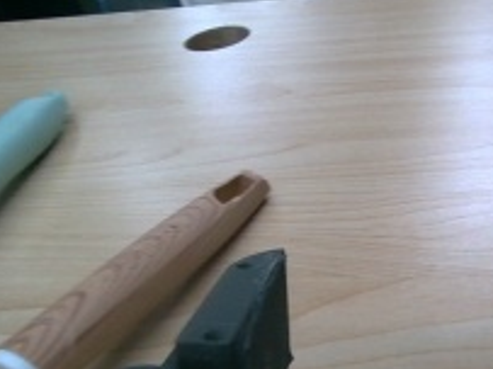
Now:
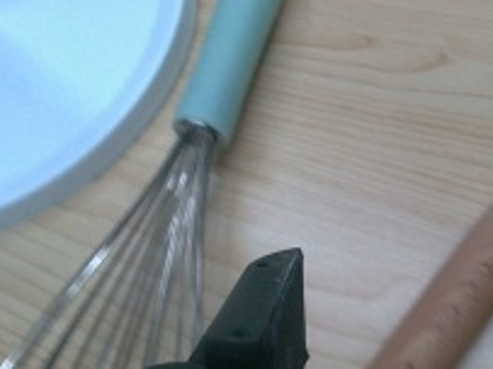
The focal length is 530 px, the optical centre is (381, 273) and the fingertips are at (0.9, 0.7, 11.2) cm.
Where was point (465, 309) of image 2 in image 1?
[147, 254]
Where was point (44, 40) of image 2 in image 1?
out of view
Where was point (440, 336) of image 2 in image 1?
[117, 271]
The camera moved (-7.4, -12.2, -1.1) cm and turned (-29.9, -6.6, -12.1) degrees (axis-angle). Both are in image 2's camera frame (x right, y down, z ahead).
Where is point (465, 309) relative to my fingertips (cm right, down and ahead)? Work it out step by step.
Same point in image 1: (147, 254)
Lens distortion: small
Corrected for the turn = (147, 254) rotated by (29.9, 6.6, 12.1) degrees = (222, -102)
Disparity in y = -102 - 309 = -411 px
Pixels from centre = -102 - 273 = -375 px
Depth = (focal length * move down - pixels from centre * move ahead) / disparity = (530 * (-12.2) - (-375) * (-1.1)) / (-411) = (-6466 - 412.5) / (-411) = -6878.5 / (-411) = 16.7 cm
Right of the camera = (x - centre x) * depth / focal length = (465 - 381) * 16.7 / 530 = 2.6 cm
Down from the camera = (y - centre y) * depth / focal length = (309 - 273) * 16.7 / 530 = 1.1 cm
From the fingertips = (right, down, depth) - fingertips = (2.6, 1.1, 16.7) - (0.9, 0.7, 11.2) = (1.7, 0.4, 5.5) cm
Between the fingers? no
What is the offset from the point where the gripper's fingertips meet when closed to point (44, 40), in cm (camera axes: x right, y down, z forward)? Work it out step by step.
Same point in image 1: out of view, so can't triangulate
Estimated depth ≈ 23.3 cm
Right of the camera ≈ -15.0 cm
Down from the camera ≈ -10.4 cm
From the fingertips = (right, down, depth) - fingertips = (-15.0, -10.4, 23.3) - (0.9, 0.7, 11.2) = (-15.9, -11.1, 12.1) cm
Between the fingers? no
